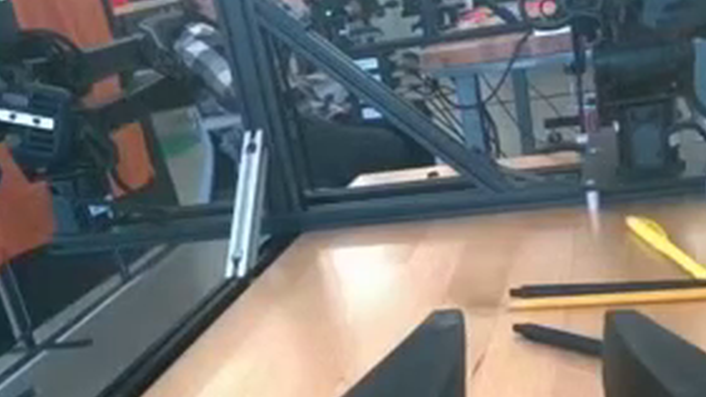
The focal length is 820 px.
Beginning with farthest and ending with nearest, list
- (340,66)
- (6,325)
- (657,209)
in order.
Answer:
1. (6,325)
2. (340,66)
3. (657,209)

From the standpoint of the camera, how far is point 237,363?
22.55 inches

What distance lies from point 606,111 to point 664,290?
0.234 m

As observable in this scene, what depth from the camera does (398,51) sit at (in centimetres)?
214.5

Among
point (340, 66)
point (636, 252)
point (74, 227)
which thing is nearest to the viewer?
point (636, 252)

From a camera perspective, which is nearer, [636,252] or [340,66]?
[636,252]

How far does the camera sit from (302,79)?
837 mm

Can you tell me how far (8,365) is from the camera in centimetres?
273.4

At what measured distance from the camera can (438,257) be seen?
0.682 metres

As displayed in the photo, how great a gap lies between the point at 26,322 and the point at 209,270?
2.308 metres

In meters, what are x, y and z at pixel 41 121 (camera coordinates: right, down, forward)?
(-0.288, -0.072, 0.807)

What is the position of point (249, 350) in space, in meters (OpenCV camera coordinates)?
(-0.070, 0.108, 0.585)

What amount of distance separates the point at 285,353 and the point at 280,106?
29.7cm

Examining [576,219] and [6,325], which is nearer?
[576,219]

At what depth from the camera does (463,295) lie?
598 millimetres

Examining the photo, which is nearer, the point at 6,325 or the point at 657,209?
the point at 657,209

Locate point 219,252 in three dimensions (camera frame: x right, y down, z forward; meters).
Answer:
(-0.127, 0.053, 0.820)

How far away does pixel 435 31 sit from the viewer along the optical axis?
7.321ft

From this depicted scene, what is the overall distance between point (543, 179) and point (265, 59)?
28.6 centimetres

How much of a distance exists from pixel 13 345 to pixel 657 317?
2715 millimetres

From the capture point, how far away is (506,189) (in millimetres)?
757

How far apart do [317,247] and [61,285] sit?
8.517 feet

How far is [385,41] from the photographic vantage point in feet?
7.166
